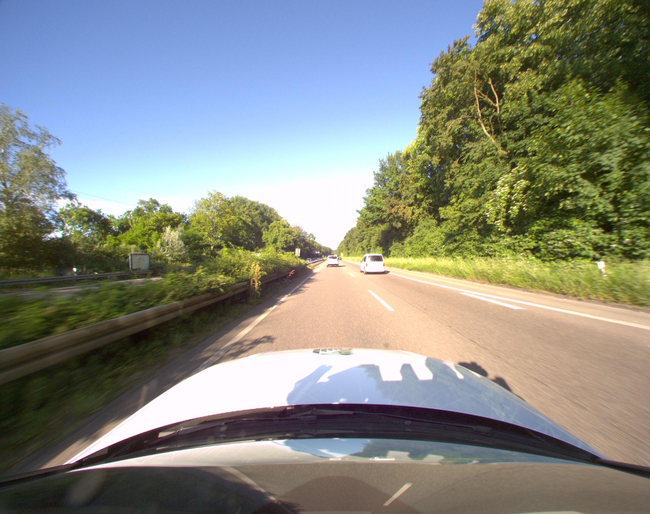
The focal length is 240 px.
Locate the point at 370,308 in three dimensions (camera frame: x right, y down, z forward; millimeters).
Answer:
(1180, 1510, 7067)

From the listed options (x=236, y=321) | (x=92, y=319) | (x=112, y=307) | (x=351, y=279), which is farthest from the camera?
(x=351, y=279)

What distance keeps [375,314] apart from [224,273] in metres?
4.47

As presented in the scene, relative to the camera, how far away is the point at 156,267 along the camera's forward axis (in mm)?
26377

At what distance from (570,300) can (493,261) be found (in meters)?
7.11

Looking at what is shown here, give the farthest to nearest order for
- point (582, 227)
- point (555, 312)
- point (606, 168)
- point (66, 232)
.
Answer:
point (66, 232) > point (582, 227) > point (606, 168) > point (555, 312)

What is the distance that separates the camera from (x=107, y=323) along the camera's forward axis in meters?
3.13

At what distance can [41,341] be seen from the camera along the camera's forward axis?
7.81 feet

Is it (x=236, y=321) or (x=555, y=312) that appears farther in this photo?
(x=555, y=312)

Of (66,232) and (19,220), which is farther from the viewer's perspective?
(66,232)

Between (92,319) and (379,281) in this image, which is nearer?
(92,319)

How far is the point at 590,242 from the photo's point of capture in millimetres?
10268

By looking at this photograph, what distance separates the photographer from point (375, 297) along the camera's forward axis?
351 inches

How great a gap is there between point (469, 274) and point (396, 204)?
21.7m

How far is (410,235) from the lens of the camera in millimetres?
37983

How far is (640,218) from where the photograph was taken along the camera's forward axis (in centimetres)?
890

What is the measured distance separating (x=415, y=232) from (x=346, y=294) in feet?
85.0

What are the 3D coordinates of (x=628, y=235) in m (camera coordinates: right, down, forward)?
(11.28, -0.75, 9.18)

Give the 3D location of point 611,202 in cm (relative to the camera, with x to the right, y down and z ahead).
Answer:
(1182, -220, 1018)

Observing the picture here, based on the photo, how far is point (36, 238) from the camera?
18188 millimetres

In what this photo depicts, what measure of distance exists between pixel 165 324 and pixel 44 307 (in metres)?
1.77

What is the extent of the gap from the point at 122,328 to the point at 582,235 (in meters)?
15.9

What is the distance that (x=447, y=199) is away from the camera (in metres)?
29.9
